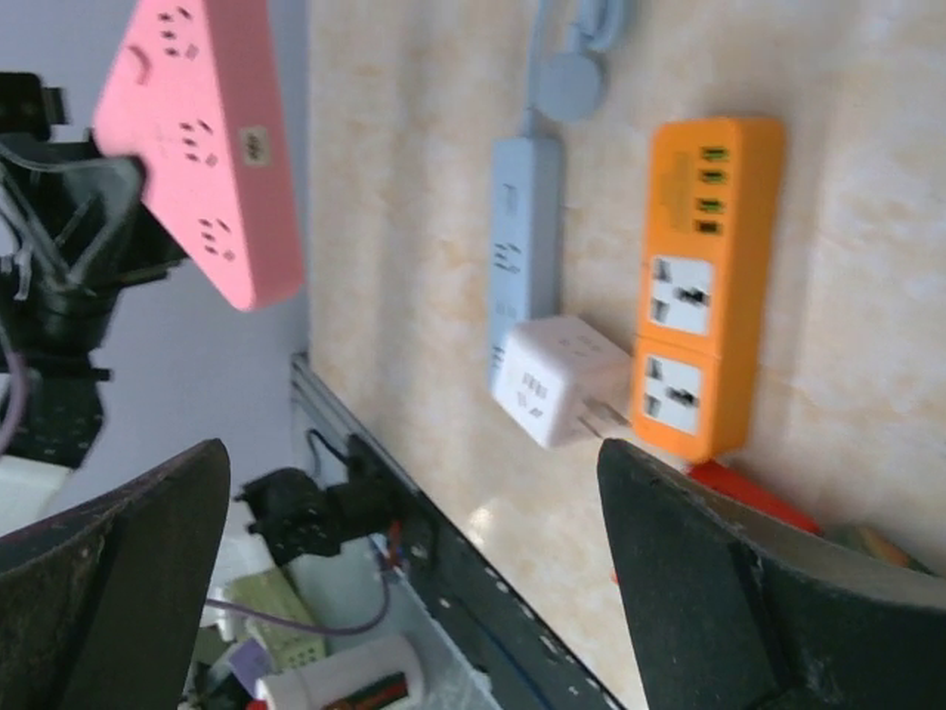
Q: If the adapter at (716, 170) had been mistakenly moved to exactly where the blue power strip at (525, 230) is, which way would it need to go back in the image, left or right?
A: right
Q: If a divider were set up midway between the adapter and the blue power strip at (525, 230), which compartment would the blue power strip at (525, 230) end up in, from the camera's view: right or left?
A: left
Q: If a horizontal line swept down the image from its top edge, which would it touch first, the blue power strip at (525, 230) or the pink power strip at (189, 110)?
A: the pink power strip
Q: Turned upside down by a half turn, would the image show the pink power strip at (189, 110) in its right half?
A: yes
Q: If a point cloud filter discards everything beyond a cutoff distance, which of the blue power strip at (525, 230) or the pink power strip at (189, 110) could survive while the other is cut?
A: the pink power strip
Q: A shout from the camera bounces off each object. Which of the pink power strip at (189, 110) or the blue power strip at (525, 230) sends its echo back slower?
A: the blue power strip
